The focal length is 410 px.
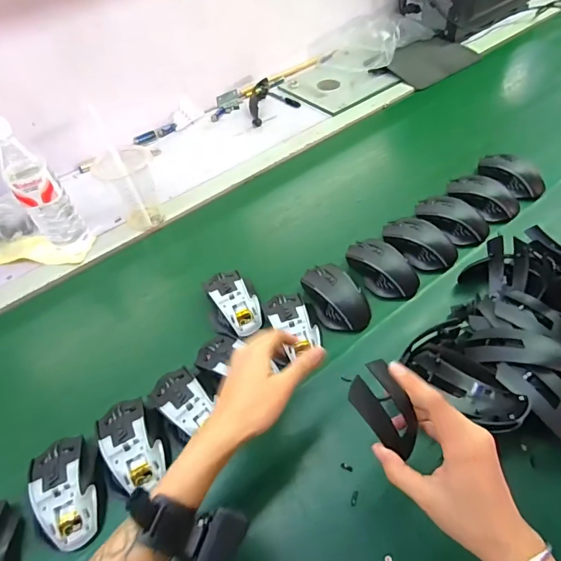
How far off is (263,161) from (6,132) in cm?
41.8

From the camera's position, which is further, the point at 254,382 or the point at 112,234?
the point at 112,234

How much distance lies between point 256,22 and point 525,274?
80.9 cm

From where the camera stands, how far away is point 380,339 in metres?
0.539

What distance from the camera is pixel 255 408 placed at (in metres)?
0.371

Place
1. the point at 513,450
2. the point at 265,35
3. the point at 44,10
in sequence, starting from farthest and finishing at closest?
the point at 265,35
the point at 44,10
the point at 513,450

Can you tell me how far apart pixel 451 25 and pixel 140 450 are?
1198mm

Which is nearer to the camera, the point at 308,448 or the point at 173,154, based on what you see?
the point at 308,448

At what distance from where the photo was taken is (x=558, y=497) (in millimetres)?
421

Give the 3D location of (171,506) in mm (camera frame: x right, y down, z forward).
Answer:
(-86, 178, 327)

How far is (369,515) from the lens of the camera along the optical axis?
0.419m

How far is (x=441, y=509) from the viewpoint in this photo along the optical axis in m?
0.317

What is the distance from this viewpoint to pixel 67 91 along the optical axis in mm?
798

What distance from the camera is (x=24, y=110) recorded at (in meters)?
0.762

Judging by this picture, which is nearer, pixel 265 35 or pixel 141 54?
pixel 141 54

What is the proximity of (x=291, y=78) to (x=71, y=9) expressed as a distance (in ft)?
1.665

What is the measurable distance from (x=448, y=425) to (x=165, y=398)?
322 mm

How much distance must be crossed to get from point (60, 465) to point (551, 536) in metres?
0.519

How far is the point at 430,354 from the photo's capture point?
0.483 meters

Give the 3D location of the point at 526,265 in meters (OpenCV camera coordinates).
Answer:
(0.316, -0.020, 0.533)

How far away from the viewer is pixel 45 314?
72.5 cm

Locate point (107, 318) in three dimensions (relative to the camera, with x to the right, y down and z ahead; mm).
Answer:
(-321, 70, 768)

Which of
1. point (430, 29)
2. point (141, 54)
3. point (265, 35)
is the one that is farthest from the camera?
point (430, 29)
